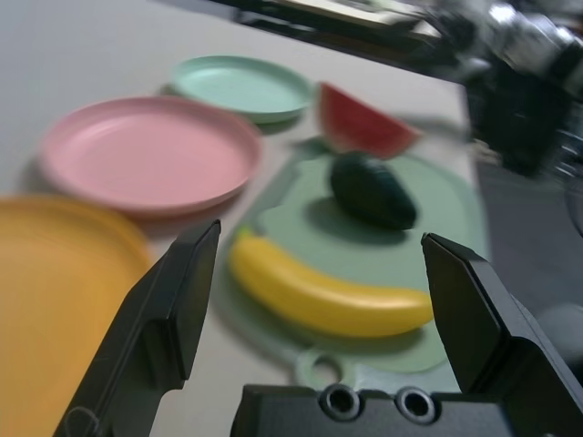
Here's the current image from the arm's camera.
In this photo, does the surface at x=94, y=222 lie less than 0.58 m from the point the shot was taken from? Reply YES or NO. YES
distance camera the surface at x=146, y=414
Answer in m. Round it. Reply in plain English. 0.08 m, roughly.
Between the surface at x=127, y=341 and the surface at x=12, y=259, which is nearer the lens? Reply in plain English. The surface at x=127, y=341, I think.
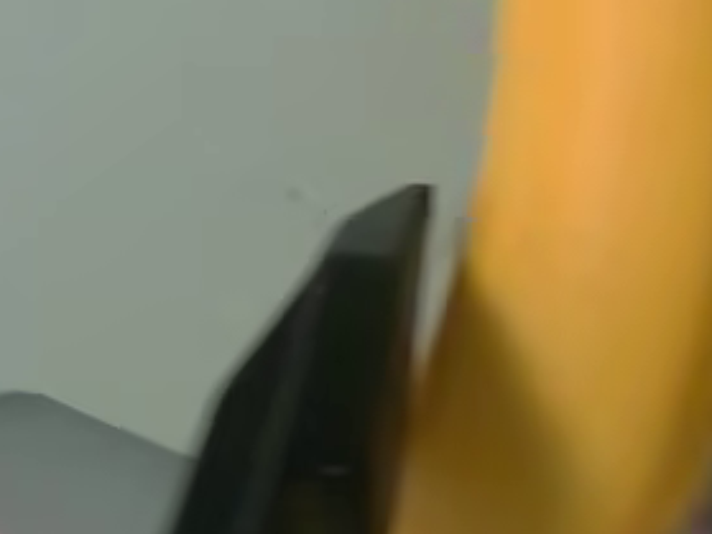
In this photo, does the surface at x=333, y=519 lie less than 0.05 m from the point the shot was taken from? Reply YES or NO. NO
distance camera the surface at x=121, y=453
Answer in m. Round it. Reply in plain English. 0.17 m, roughly.
